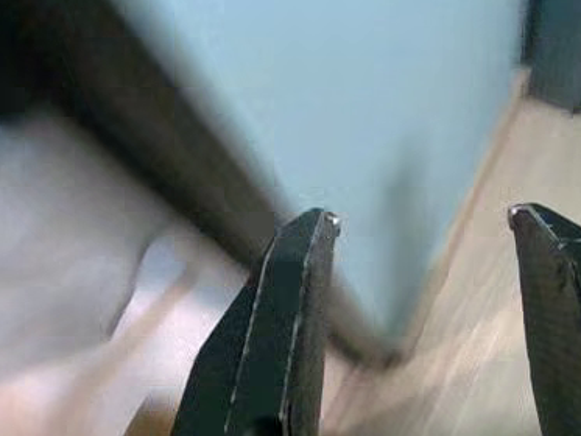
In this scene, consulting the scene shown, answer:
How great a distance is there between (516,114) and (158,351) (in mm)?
576

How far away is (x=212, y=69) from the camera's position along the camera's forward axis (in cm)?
22.7

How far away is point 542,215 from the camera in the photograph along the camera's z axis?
0.323 feet

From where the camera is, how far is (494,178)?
2.727ft

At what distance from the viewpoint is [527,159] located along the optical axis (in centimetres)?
83.6

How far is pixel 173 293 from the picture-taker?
89.8 centimetres

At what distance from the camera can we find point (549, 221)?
0.313 ft

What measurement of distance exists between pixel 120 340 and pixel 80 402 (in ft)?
0.290

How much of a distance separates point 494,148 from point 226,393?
0.818 meters

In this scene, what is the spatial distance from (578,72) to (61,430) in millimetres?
799

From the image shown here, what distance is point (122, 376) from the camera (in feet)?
2.883

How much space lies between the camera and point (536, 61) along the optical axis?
2.576 feet

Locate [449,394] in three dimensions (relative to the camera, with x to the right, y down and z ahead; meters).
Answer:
(0.184, 0.203, 0.734)

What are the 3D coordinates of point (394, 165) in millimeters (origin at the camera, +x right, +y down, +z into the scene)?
(79, -39, 473)

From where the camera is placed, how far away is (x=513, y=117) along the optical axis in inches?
33.52

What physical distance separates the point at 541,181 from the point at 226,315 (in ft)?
2.671

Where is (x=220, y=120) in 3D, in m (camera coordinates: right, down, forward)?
(-0.026, -0.038, 0.250)

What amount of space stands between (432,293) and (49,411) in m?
0.518
